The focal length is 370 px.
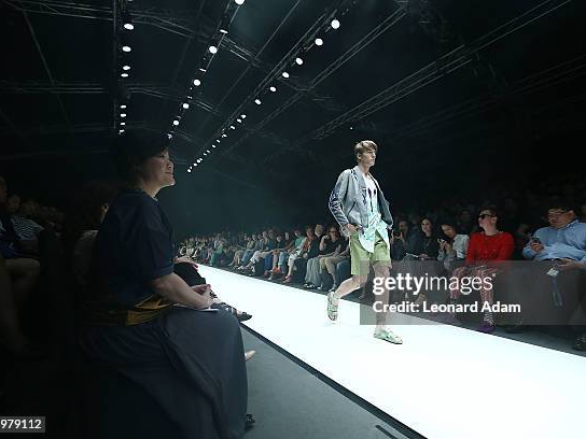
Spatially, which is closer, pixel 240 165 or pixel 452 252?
pixel 452 252

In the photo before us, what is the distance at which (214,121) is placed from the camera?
39.1 ft

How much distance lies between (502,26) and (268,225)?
8.96 meters

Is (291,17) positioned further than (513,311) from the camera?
Yes

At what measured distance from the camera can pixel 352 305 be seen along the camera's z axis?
3849 millimetres

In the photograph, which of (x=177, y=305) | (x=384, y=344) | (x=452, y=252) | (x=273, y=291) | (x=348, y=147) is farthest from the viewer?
(x=348, y=147)

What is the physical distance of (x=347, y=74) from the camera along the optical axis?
7308mm

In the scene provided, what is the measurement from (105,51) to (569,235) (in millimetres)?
8704

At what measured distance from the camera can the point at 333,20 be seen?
18.4ft

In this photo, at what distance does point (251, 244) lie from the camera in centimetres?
937

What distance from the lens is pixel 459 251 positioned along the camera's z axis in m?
3.65

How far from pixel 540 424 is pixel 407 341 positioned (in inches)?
41.9

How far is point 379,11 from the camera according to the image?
550 cm

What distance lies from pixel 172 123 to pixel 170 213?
554cm

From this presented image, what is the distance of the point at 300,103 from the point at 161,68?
354 centimetres

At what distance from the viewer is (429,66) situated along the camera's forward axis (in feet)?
20.6

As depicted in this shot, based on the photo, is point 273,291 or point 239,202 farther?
point 239,202

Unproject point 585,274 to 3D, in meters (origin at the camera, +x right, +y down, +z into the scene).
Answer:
(1.91, 0.36, 2.37)

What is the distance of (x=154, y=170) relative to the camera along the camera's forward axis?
120cm

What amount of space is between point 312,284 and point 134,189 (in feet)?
15.5

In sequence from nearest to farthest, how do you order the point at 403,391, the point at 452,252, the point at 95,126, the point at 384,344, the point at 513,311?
the point at 403,391 → the point at 384,344 → the point at 513,311 → the point at 452,252 → the point at 95,126

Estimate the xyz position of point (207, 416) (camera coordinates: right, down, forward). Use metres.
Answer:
(-0.24, 0.55, 1.04)

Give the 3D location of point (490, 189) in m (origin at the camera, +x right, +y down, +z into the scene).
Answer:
(3.54, -0.53, 6.53)
